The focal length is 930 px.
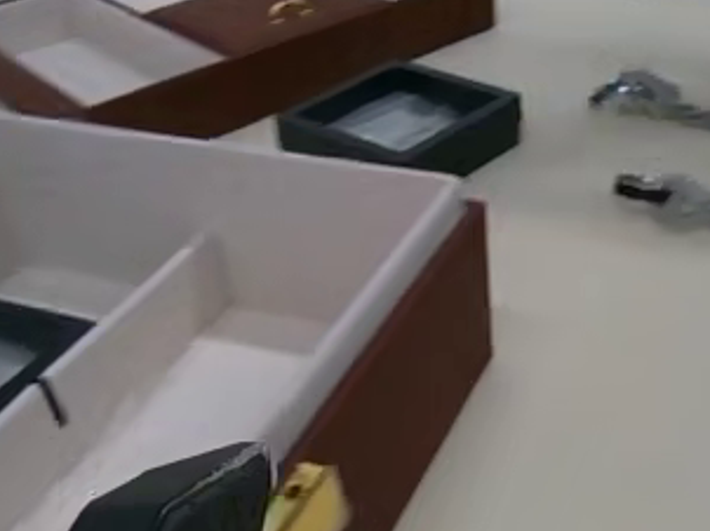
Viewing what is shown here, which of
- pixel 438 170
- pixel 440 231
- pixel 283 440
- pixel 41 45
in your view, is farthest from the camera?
pixel 41 45

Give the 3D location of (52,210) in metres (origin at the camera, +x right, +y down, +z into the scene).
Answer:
(-0.089, -0.015, 0.300)

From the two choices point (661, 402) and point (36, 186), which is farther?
point (36, 186)

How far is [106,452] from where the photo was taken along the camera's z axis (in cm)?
24.0

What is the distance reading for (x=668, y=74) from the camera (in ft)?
1.339

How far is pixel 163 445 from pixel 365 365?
0.244 feet

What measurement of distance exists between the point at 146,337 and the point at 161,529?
0.186m

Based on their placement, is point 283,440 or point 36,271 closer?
point 283,440

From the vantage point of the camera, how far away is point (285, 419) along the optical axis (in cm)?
17.1

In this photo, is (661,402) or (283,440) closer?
(283,440)

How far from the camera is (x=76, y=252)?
0.303 meters

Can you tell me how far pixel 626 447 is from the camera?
0.226m

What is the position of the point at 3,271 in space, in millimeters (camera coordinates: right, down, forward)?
(-107, 3, 308)

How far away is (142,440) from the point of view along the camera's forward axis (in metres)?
0.243

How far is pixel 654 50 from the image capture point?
43.2 centimetres

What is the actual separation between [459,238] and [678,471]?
3.10 inches

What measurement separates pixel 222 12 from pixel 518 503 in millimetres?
296

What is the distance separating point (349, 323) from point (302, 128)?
186 mm

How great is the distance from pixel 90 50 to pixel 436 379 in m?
0.310

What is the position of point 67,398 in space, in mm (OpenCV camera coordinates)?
(-68, 33, 235)

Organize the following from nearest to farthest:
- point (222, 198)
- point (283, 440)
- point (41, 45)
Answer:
point (283, 440) → point (222, 198) → point (41, 45)

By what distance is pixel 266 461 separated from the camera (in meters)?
0.101

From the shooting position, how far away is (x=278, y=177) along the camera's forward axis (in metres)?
0.254
